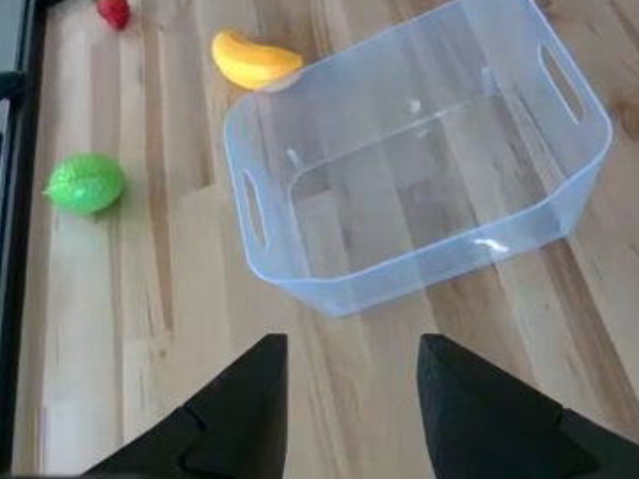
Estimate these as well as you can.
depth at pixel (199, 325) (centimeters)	39.0
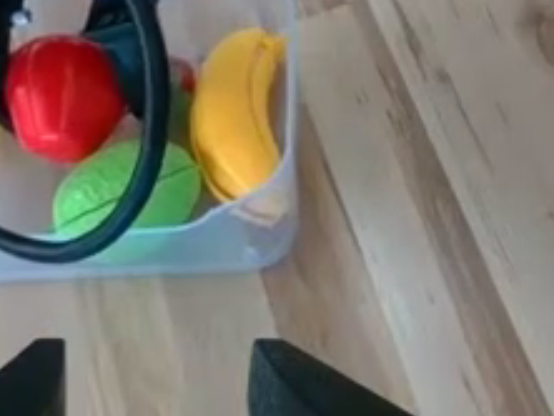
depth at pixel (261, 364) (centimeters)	10.3
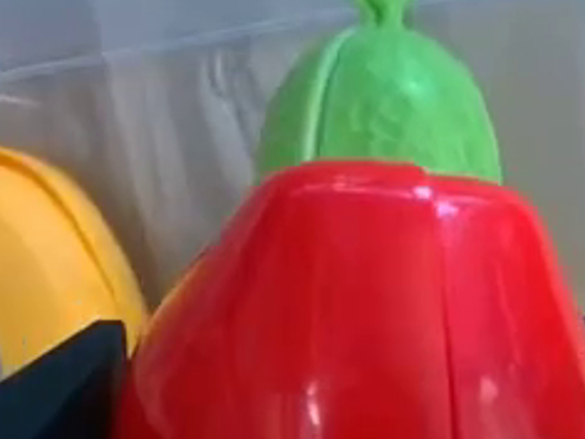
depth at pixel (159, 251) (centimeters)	21.2
